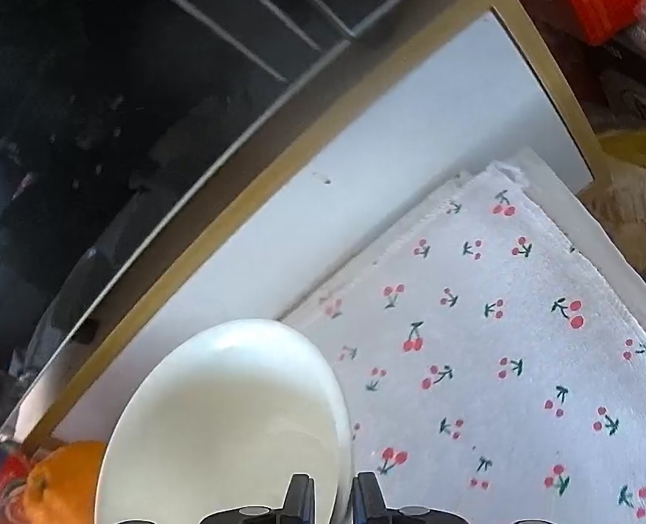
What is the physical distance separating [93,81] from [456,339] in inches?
8.60

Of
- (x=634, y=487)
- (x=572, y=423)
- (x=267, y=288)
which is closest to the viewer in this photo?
(x=634, y=487)

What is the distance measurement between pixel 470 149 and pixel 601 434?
208 mm

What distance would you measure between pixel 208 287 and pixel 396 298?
13.0cm

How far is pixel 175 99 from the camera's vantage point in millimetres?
251

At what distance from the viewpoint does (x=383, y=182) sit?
1.126ft

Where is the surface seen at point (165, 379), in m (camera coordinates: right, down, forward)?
(-0.056, 0.040, 0.185)

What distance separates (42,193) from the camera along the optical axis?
0.853 ft

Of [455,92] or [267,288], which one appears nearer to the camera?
[455,92]

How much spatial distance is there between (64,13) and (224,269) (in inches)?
7.69

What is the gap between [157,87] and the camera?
0.247m

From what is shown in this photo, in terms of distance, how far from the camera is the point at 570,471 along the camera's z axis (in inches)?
7.39

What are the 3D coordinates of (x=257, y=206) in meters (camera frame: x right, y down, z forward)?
(-0.041, -0.035, 0.338)

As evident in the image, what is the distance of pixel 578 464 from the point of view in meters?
0.186

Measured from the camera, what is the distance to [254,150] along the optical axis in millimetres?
342

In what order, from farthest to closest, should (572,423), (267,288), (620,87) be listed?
(620,87) > (267,288) > (572,423)

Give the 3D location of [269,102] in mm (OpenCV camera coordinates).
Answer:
(-25, -77, 256)

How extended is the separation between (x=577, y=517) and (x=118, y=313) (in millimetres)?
321

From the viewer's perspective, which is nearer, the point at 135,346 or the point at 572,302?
the point at 572,302

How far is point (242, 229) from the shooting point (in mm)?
345

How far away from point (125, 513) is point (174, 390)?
0.047 meters

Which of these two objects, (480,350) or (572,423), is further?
(480,350)

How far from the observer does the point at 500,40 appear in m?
0.301
